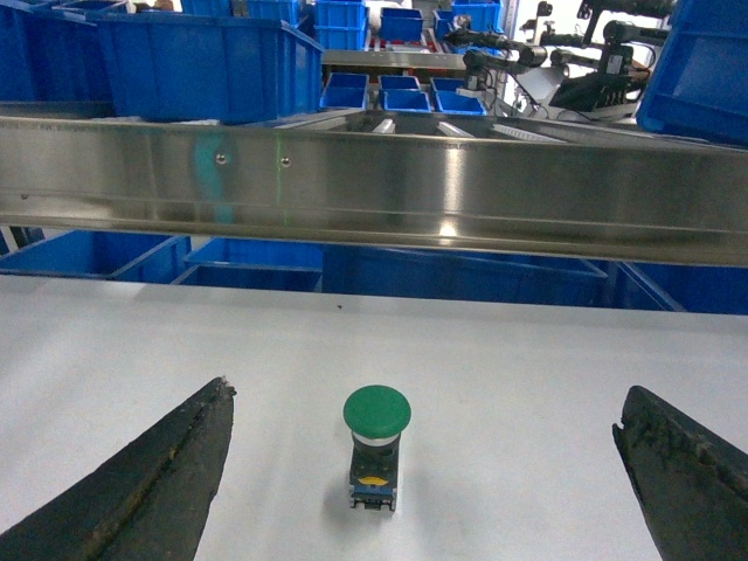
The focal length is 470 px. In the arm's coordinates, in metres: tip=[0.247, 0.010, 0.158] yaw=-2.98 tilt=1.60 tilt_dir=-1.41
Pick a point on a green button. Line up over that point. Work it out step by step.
Green button: at (376, 459)
Spot straight below the gripper: below the image
Offset right in the image: about -0.010 m
Offset up in the image: about 0.102 m
Image right, in the arm's axes = (cos(yaw), sin(yaw)) = (cos(-2.98), sin(-2.98)) = (-0.987, -0.161)
Image up, in the arm's axes = (-sin(yaw), cos(yaw)) = (0.161, -0.987)
Move = offset right * image right + offset up * image up = -0.010 * (-0.987, -0.161) + 0.102 * (0.161, -0.987) = (0.026, -0.099) m
Goal = tip + move = (0.247, 0.010) + (0.026, -0.099) = (0.273, -0.089) m
Distance to move = sqrt(0.026^2 + (-0.099)^2) = 0.102 m
Already lined up (within 0.02 m)? 0.102 >= 0.02, so no
